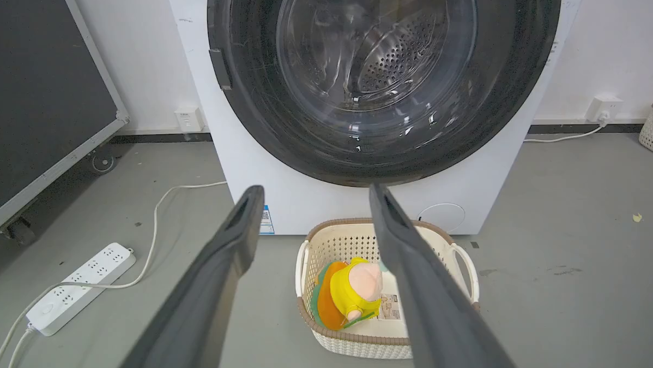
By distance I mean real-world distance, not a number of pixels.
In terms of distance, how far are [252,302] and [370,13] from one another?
616 mm

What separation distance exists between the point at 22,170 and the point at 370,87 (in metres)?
0.96

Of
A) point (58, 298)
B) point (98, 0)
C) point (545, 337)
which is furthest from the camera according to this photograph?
point (98, 0)

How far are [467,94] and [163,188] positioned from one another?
977mm

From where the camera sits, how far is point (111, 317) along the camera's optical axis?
0.59 m

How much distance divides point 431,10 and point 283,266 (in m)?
0.61

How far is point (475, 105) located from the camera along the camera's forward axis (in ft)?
1.38

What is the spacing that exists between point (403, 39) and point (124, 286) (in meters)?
0.83

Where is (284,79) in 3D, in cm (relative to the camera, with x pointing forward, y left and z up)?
(45.9, 7.5, 18.2)

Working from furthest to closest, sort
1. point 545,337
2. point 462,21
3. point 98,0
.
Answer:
point 98,0
point 545,337
point 462,21

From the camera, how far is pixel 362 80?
0.48m

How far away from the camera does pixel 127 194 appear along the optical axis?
927 millimetres

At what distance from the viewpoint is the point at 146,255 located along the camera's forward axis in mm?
716

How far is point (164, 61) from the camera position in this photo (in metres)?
0.95

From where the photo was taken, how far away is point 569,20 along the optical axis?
366 millimetres

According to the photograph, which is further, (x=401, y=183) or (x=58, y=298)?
(x=58, y=298)

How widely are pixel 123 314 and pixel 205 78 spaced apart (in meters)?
0.57

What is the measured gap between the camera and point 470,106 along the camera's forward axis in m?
0.42

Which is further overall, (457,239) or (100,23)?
(100,23)

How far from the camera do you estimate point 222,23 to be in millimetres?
363

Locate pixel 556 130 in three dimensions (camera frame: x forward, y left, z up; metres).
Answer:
(1.048, -0.927, 0.216)

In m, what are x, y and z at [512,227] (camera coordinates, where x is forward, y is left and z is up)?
(0.731, -0.510, -0.120)

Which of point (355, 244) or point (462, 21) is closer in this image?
point (462, 21)
